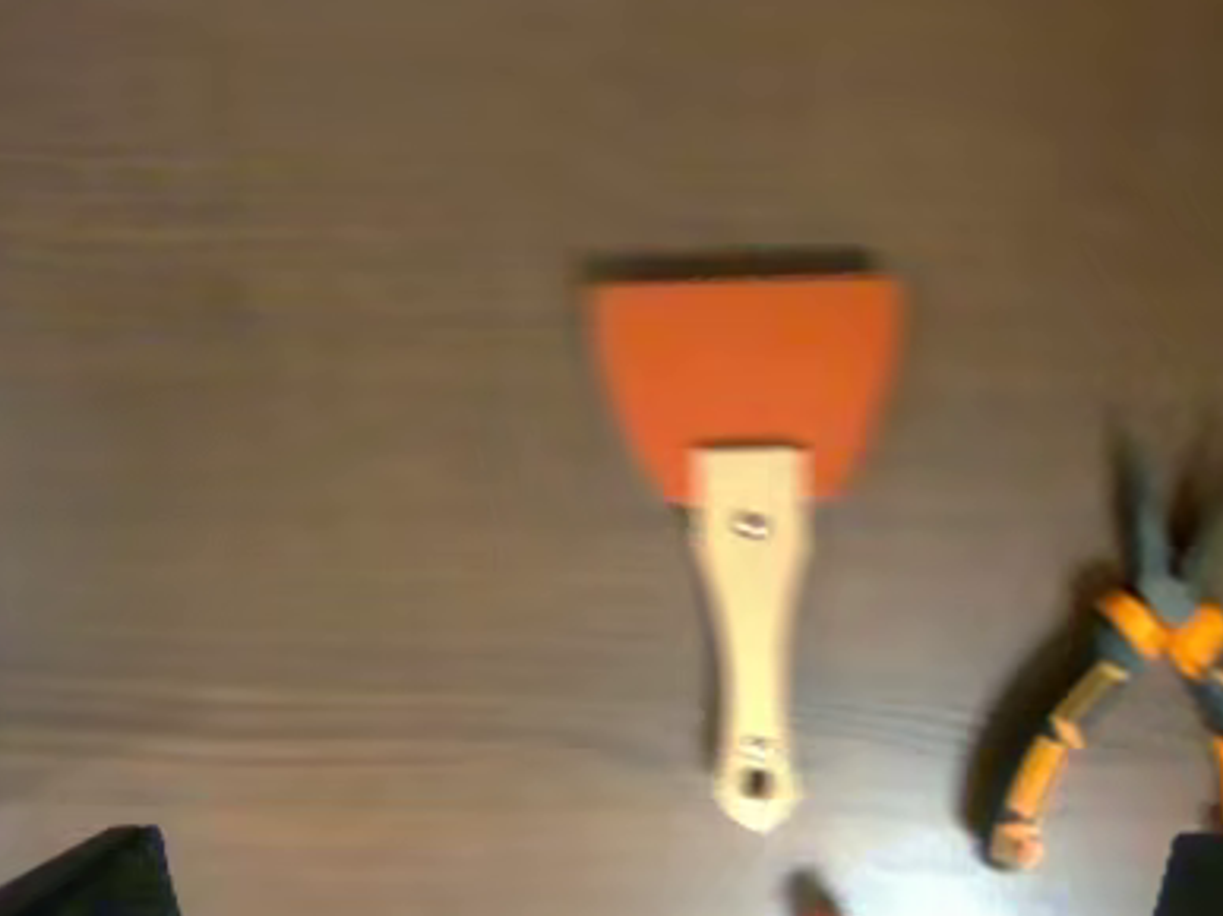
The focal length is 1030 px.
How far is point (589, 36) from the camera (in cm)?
33.2
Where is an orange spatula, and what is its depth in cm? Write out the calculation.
Pixel: (744, 361)
Endpoints: (744, 278), (763, 827)
Size in pixels = sqrt((763 - 744)^2 + (827 - 278)^2) = 549 px
Physical size: about 18.2 cm
Distance = focal length * physical size / size in pixels = 1030 * 18.2 / 549 = 34.1 cm
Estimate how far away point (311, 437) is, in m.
0.343
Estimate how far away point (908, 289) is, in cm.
34.3
